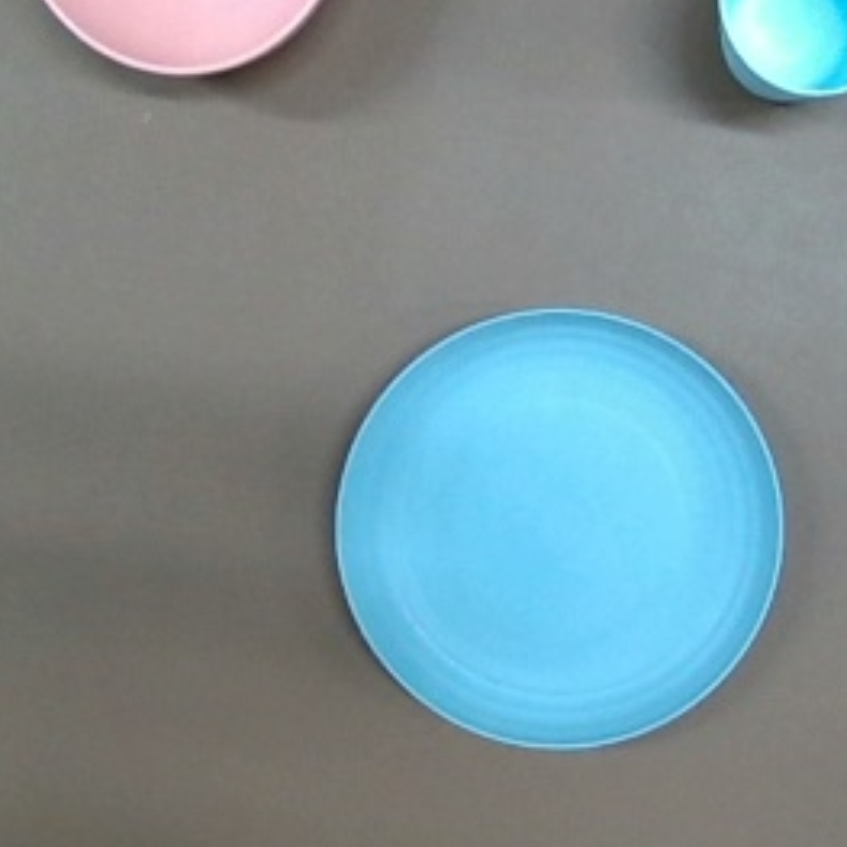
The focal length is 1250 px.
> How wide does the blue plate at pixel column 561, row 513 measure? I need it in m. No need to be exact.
Approximately 0.20 m.
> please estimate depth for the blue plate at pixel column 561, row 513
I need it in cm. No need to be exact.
About 57 cm from the camera.
